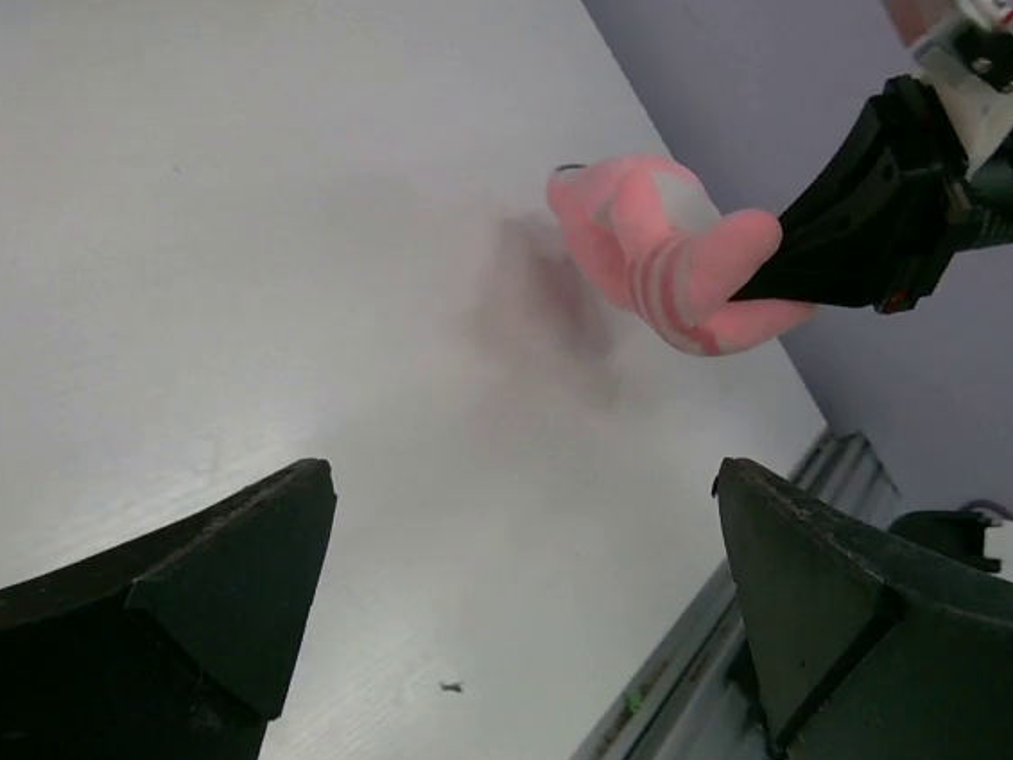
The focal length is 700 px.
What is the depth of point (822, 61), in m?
0.682
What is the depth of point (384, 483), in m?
0.349
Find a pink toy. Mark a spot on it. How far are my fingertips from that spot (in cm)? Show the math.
Where the fingertips would meet: at (524, 470), depth ≈ 14.9 cm
Pink toy: at (657, 248), depth ≈ 38.1 cm
Forward = object depth - fingertip depth = 38.1 - 14.9 = 23.2 cm
Right of the fingertips ≈ 6.3 cm
Down from the fingertips ≈ -9.5 cm
Straight-line distance = √(forward² + right² + down²) = √(23.2² + 6.3² + (-9.5)²) = 25.8 cm
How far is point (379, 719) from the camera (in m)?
0.301
